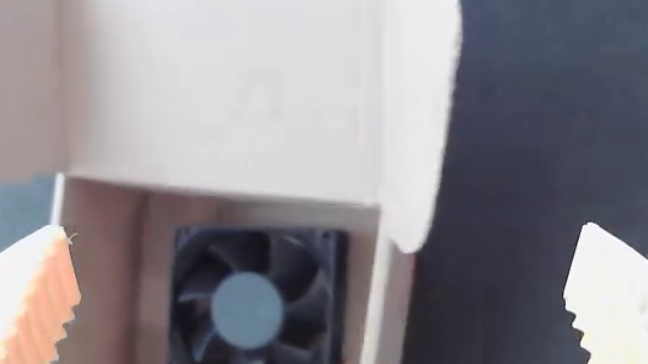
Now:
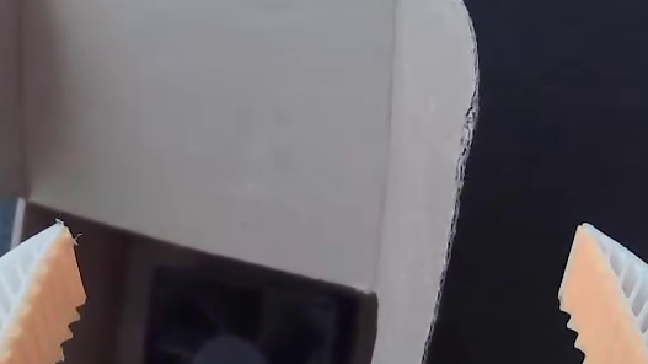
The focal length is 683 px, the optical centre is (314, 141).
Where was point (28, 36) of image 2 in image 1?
[67, 32]
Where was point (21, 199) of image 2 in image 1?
[60, 174]
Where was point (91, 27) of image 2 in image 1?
[126, 21]
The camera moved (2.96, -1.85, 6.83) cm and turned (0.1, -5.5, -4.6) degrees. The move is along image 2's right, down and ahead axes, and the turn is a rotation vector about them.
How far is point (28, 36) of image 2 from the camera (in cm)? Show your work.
In image 1: (67, 32)
Lens distortion: too large to triangulate
Depth ≈ 24.9 cm
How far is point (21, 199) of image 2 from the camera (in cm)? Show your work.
In image 1: (60, 174)
Lens distortion: too large to triangulate
Depth ≈ 27.5 cm
